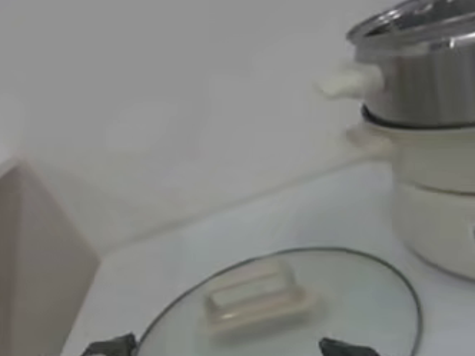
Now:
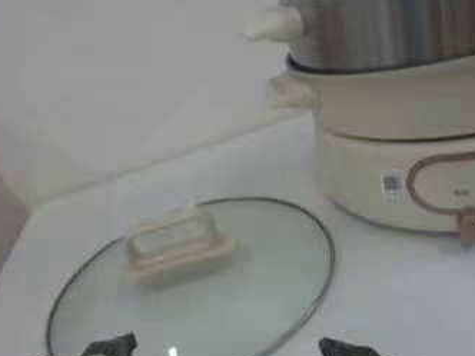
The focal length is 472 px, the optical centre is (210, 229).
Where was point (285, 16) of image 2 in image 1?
[365, 74]
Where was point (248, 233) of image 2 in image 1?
[325, 286]
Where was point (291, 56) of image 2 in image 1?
[367, 108]
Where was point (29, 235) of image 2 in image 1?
[102, 283]
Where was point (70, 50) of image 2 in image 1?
[142, 106]
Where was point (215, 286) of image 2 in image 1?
[296, 342]
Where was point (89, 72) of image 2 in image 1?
[159, 125]
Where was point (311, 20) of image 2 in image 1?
[391, 77]
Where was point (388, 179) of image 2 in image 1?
out of view
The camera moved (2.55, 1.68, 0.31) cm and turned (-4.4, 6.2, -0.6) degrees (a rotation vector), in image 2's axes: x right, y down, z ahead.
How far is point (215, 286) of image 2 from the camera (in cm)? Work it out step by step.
Same point in image 1: (296, 342)
Lens distortion: small
Corrected for the turn = (296, 342) rotated by (4.4, -6.2, 0.6) degrees = (242, 304)
Disparity in x = 242 − 215 = 27 px
Pixels from centre = 242 − 210 = 32 px
Depth = (focal length × move right − pixels from centre × move ahead) / disparity = (472 × 2.55 − 32 × 0.31) / 27 = (1203.6 − 9.92) / 27 = 1193.68 / 27 = 44.2 cm
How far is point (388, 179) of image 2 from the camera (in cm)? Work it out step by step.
Same point in image 1: out of view, so can't triangulate
Depth ≈ 38.2 cm
